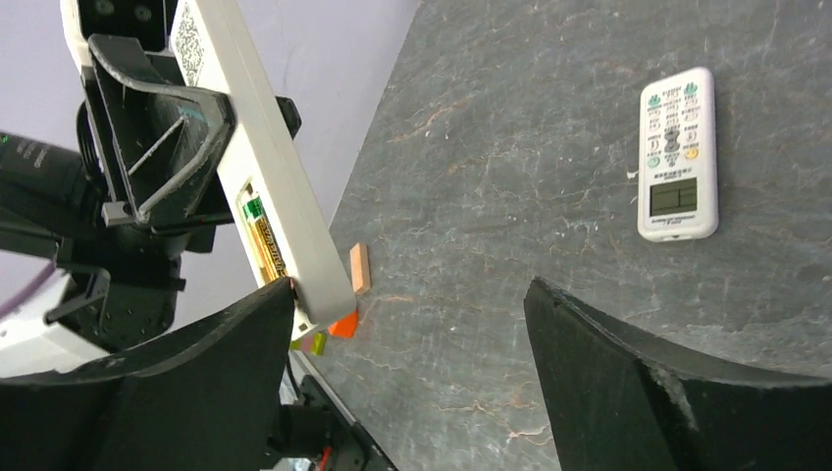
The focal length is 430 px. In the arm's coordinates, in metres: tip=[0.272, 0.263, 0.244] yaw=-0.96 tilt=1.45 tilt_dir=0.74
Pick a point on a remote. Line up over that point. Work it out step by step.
Remote: at (677, 131)
Spot straight below the gripper: (665, 374)
Error right in the image ≈ 0.062 m
Error up in the image ≈ 0.159 m
Image right, in the arm's axes = (cos(yaw), sin(yaw)) = (cos(-0.96), sin(-0.96)) = (0.574, -0.819)
Image up, in the arm's axes = (-sin(yaw), cos(yaw)) = (0.819, 0.574)
Move = error right · image right + error up · image up = 0.062 · (0.574, -0.819) + 0.159 · (0.819, 0.574) = (0.166, 0.040) m
New position = tip + move = (0.272, 0.263) + (0.166, 0.040) = (0.438, 0.303) m
Length of the move = √(0.166² + 0.040²) = 0.171 m
Lined up to begin with (within 0.02 m)? 0.171 ≥ 0.02, so no
